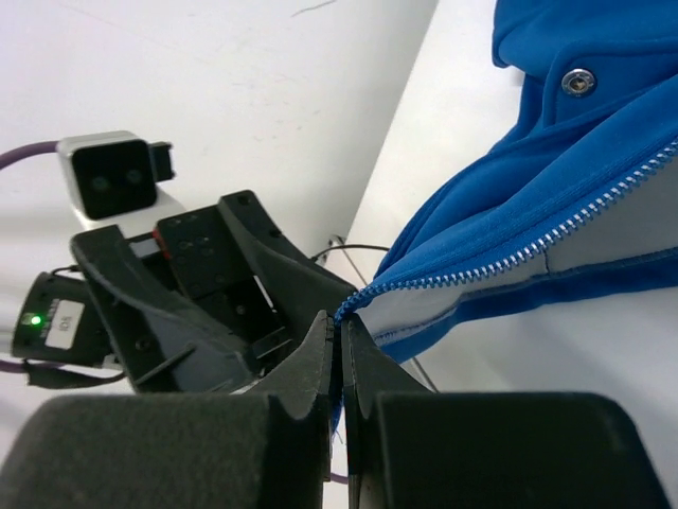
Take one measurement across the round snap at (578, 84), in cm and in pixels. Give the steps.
True size ~ 1.4 cm
Edges: (578, 69), (578, 95)
Size in the image = 95 - 69 = 26 px
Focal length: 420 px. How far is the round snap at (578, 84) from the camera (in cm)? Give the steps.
Depth = focal length * true size / size in the image = 420 * 1.4 / 26 = 22.6 cm
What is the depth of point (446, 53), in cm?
53.7
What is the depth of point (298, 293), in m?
0.20
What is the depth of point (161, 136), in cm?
67.0
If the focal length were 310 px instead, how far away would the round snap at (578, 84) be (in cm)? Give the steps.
Depth = focal length * true size / size in the image = 310 * 1.4 / 26 = 16.7 cm
